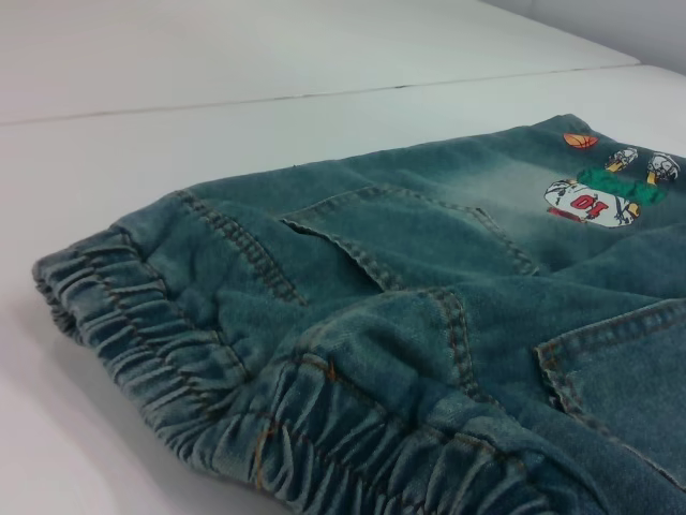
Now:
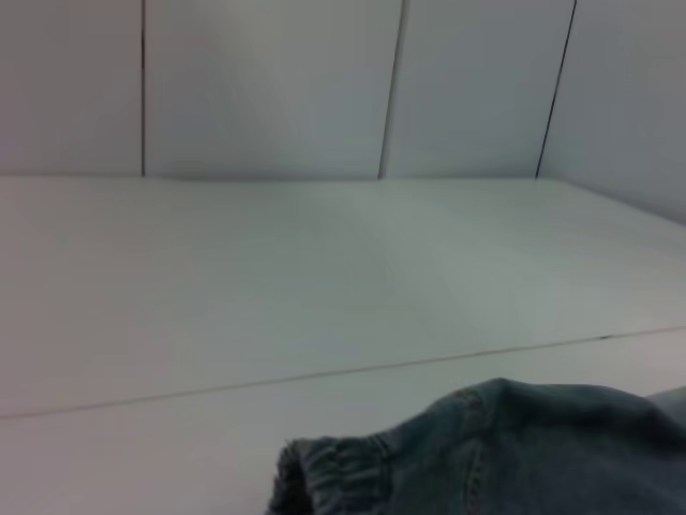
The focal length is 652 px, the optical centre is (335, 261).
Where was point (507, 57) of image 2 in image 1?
out of view
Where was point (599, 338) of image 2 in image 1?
[394, 88]
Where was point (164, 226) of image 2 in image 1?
out of view
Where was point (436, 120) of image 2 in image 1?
out of view
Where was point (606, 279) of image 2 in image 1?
[409, 44]
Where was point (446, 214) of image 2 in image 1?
out of view
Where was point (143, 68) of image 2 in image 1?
out of view
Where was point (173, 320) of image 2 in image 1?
out of view
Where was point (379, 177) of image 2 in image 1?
out of view
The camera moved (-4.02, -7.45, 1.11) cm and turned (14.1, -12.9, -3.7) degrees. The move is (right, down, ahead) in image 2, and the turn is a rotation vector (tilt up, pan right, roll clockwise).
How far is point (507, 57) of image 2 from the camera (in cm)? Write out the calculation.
Same point in image 1: out of view, so can't triangulate
Depth by eye ≈ 116.6 cm
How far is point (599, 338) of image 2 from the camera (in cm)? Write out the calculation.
Same point in image 1: (394, 88)
Lens distortion: small
Without the rotation = (394, 88) rotated by (-14.1, 12.9, 3.7) degrees = (550, 258)
Parallax in y = 258 − 338 = -80 px
Pixels from centre = 258 − 261 = -3 px
Depth = (focal length × move down − pixels from centre × move ahead) ÷ parallax = (652 × (-7.45) − (-3) × 1.11) ÷ (-80) = (-4857.4 − (-3.33)) ÷ (-80) = -4854.07 ÷ (-80) = 60.7 cm
